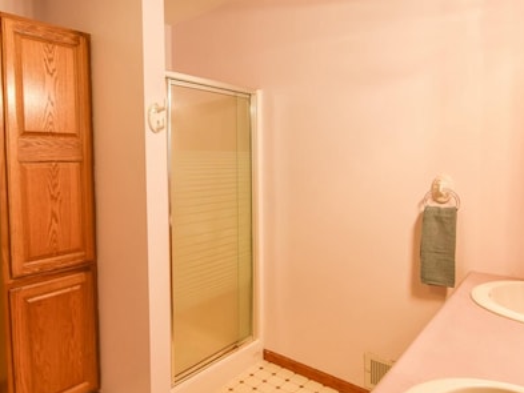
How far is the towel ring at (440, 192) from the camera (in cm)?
174.1
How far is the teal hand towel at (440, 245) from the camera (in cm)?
171.4
